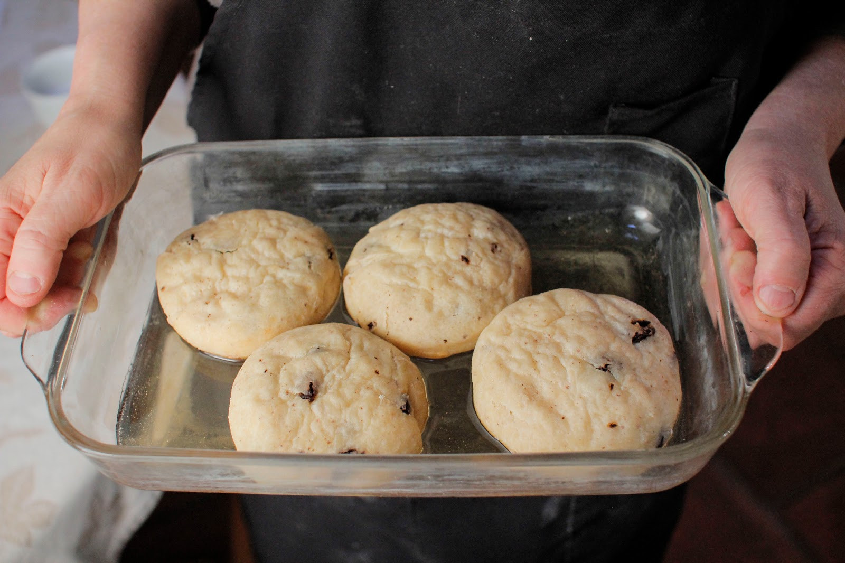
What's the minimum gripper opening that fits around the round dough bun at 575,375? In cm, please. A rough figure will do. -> 10 centimetres wide.
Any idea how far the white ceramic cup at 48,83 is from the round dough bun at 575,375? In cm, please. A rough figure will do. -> Approximately 49 centimetres.
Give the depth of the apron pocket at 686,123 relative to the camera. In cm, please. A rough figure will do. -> That's 56 centimetres.
